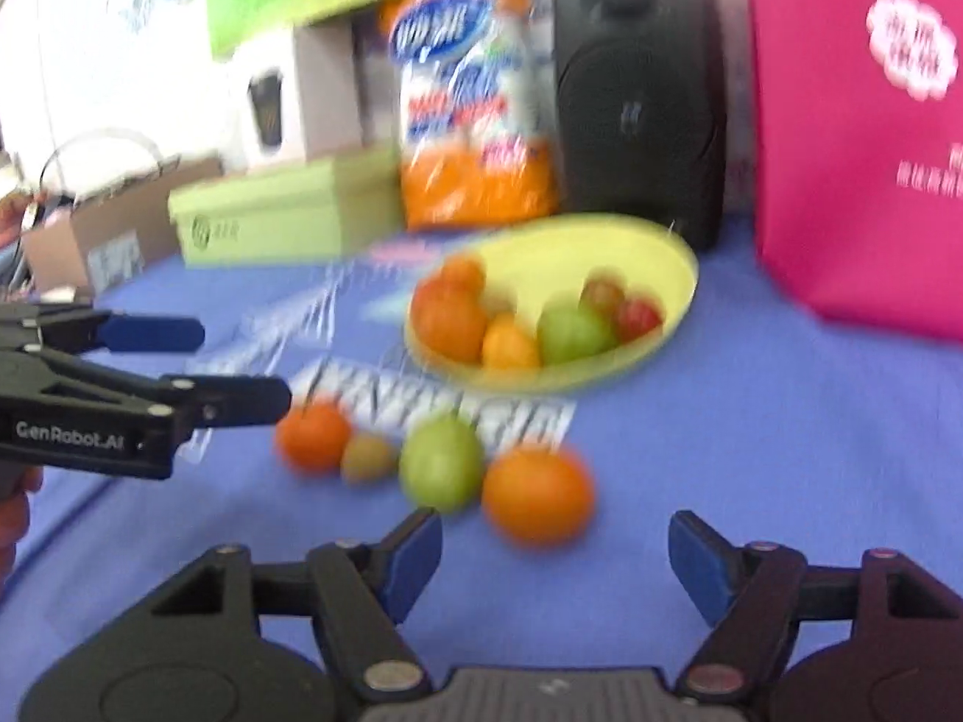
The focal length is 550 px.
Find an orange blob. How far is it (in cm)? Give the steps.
Location: (537, 492)
Edge pixels: (482, 490), (595, 503)
Span in the image = sqrt((595 - 482)^2 + (503 - 490)^2) = 114 px
True span ≈ 4.2 cm
Depth = focal length * true span / span in the image = 550 * 4.2 / 114 = 20.3 cm
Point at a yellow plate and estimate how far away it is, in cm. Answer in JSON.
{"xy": [545, 260], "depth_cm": 40.8}
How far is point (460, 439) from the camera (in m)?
0.22
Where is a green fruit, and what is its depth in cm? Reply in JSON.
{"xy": [442, 456], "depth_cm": 21.1}
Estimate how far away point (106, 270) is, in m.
0.53
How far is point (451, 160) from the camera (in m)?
0.46
